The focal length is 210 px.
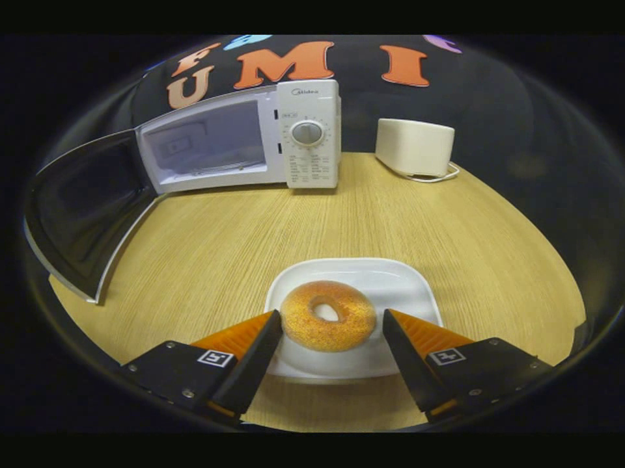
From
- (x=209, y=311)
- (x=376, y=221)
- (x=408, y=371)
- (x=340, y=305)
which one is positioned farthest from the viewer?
(x=376, y=221)

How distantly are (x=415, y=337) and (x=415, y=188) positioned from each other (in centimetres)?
33.4

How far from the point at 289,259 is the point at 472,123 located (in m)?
0.834

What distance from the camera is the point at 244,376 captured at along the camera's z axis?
0.071 metres

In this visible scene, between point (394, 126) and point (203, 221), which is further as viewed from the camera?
point (394, 126)

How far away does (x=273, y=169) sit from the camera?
0.334 metres

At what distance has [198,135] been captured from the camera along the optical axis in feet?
1.137

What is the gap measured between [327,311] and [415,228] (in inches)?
6.97

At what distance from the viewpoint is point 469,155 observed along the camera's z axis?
1.975ft

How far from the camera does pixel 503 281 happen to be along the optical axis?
16.0cm

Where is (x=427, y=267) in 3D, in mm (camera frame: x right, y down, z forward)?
(119, 39, 196)

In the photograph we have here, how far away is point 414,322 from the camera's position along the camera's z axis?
0.368ft

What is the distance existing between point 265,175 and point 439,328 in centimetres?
34.1

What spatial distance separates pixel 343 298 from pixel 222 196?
0.317 m

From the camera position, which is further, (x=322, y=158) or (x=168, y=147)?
(x=168, y=147)

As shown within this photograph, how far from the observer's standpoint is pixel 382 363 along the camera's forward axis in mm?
119

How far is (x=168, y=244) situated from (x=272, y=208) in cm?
17.2

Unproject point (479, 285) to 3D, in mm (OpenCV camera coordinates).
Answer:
(172, 60, 164)

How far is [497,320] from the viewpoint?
0.411ft

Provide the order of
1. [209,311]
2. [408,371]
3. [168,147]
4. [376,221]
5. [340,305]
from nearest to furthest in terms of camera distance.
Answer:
[408,371], [340,305], [209,311], [376,221], [168,147]

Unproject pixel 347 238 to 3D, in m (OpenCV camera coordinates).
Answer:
(0.040, 0.006, 0.245)

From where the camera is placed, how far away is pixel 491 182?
638mm

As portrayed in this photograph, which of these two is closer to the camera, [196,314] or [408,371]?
[408,371]
